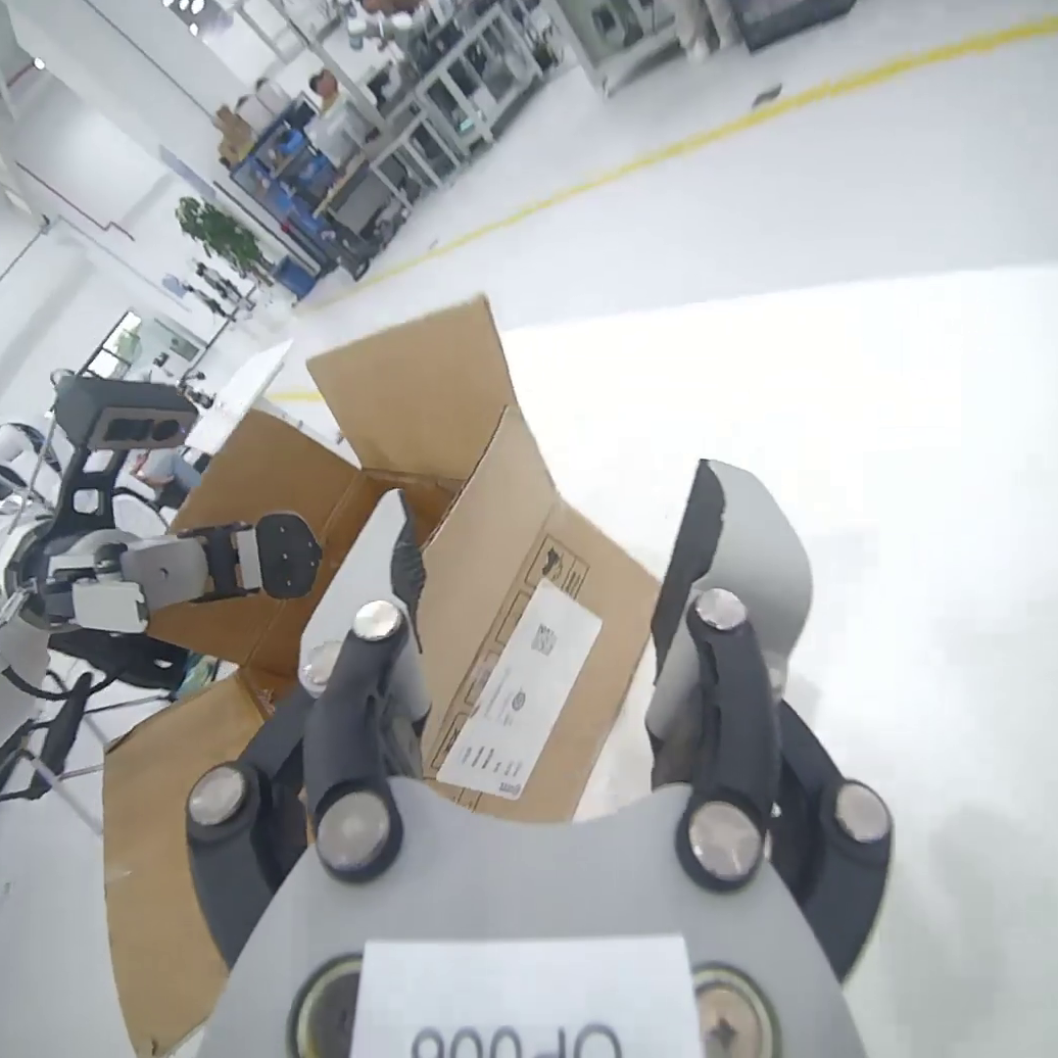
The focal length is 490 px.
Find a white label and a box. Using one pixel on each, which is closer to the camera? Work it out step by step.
White label: pixel (493, 756), depth ≈ 27.0 cm
Box: pixel (493, 535), depth ≈ 24.1 cm
Compare the depths: 24.1 < 27.0
Closer to the camera: box
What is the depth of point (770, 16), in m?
2.089
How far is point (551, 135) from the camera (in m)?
3.514
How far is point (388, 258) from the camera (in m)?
4.633
